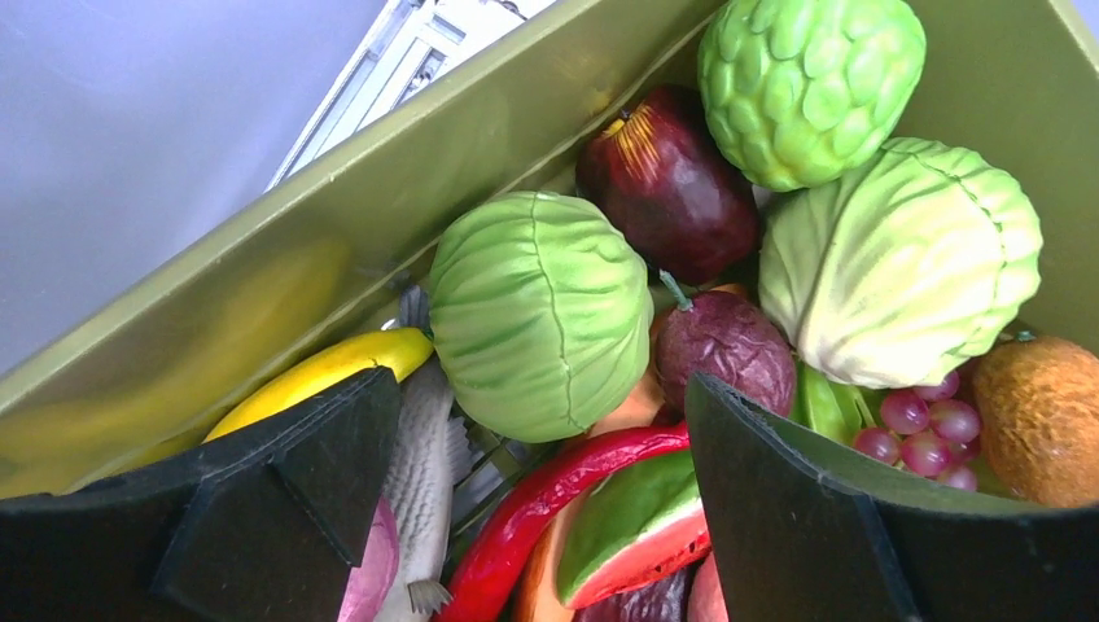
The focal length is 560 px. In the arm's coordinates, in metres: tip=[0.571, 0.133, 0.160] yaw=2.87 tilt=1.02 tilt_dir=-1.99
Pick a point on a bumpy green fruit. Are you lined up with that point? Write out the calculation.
Bumpy green fruit: at (810, 65)
Spot straight below the gripper: (519, 379)
Gap right in the image ~ 0.082 m
Gap up in the image ~ 0.096 m
Image right, in the arm's axes = (cos(yaw), sin(yaw)) = (cos(2.87), sin(2.87)) = (-0.963, 0.268)
Image up, in the arm's axes = (-sin(yaw), cos(yaw)) = (-0.268, -0.963)
Move = gap right * image right + gap up * image up = 0.082 * (-0.963, 0.268) + 0.096 * (-0.268, -0.963) = (-0.105, -0.070) m
New position = tip + move = (0.571, 0.133) + (-0.105, -0.070) = (0.466, 0.063) m
Distance to move = sqrt((-0.105)**2 + (-0.070)**2) = 0.126 m
Lined up (within 0.02 m)? 0.126 >= 0.02, so no
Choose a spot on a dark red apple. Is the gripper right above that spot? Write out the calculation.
Dark red apple: at (669, 191)
Spot straight below the gripper: (519, 379)
Gap right in the image ~ 0.060 m
Gap up in the image ~ 0.074 m
Image right, in the arm's axes = (cos(yaw), sin(yaw)) = (cos(2.87), sin(2.87)) = (-0.963, 0.268)
Image up, in the arm's axes = (-sin(yaw), cos(yaw)) = (-0.268, -0.963)
Move = gap right * image right + gap up * image up = 0.060 * (-0.963, 0.268) + 0.074 * (-0.268, -0.963) = (-0.078, -0.055) m
New position = tip + move = (0.571, 0.133) + (-0.078, -0.055) = (0.493, 0.078) m
Distance to move = sqrt((-0.078)**2 + (-0.055)**2) = 0.095 m
Lined up (within 0.02 m)? 0.095 >= 0.02, so no
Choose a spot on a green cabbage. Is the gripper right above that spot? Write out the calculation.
Green cabbage: at (898, 259)
Spot straight below the gripper: (519, 379)
Gap right in the image ~ 0.124 m
Gap up in the image ~ 0.040 m
Image right, in the arm's axes = (cos(yaw), sin(yaw)) = (cos(2.87), sin(2.87)) = (-0.963, 0.268)
Image up, in the arm's axes = (-sin(yaw), cos(yaw)) = (-0.268, -0.963)
Move = gap right * image right + gap up * image up = 0.124 * (-0.963, 0.268) + 0.040 * (-0.268, -0.963) = (-0.130, -0.005) m
New position = tip + move = (0.571, 0.133) + (-0.130, -0.005) = (0.441, 0.128) m
Distance to move = sqrt((-0.130)**2 + (-0.005)**2) = 0.130 m
Lined up (within 0.02 m)? 0.130 >= 0.02, so no
